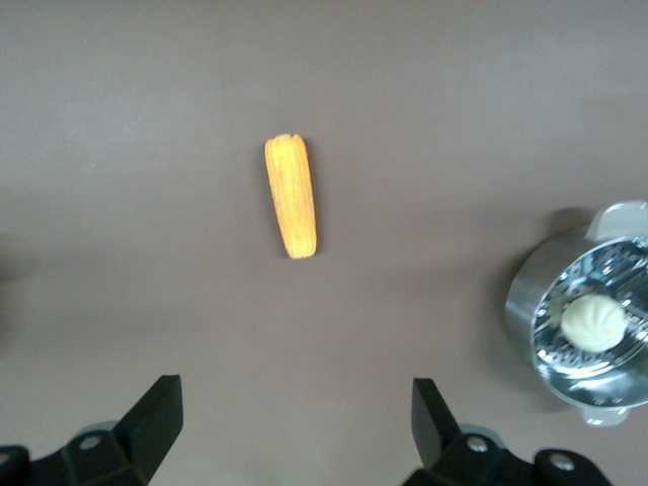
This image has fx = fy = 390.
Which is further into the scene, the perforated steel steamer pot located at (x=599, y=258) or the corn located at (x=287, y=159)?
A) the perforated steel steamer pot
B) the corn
A) the perforated steel steamer pot
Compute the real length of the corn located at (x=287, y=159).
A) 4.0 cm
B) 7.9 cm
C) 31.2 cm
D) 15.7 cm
D) 15.7 cm
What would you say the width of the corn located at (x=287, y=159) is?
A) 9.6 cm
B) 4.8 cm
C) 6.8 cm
B) 4.8 cm
